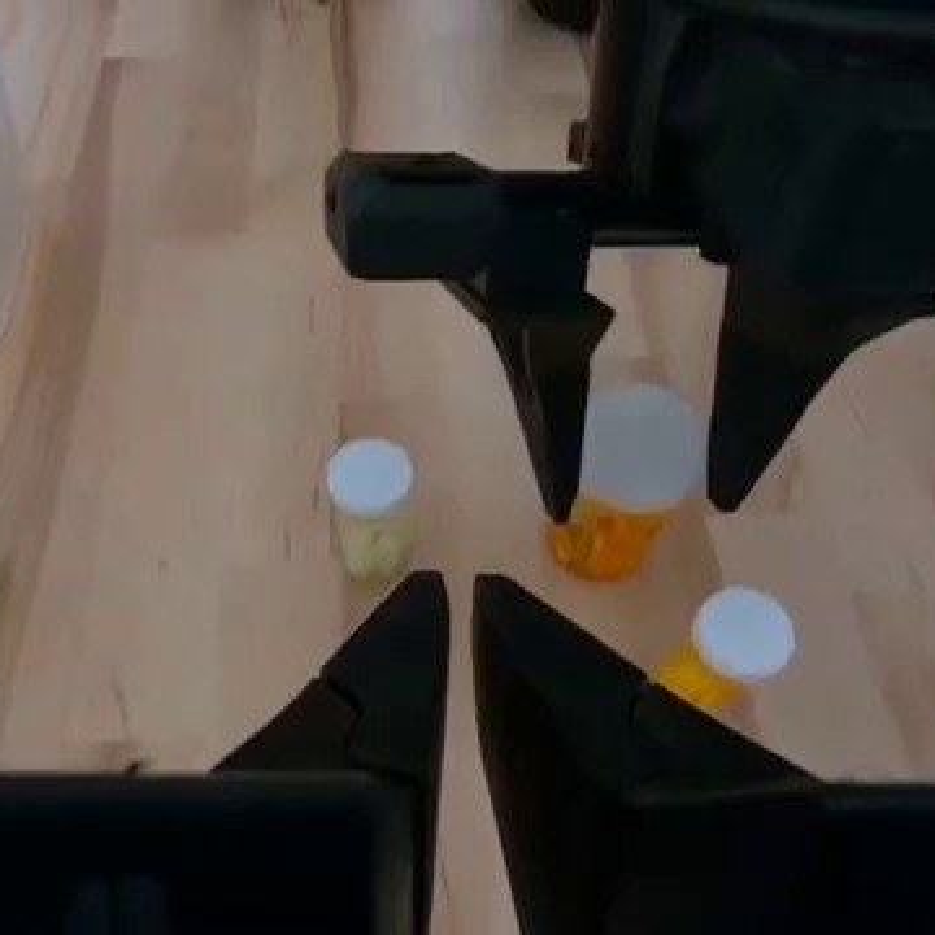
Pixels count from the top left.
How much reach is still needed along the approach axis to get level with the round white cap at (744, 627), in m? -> 0.110 meters more.
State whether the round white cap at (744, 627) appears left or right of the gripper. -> Right!
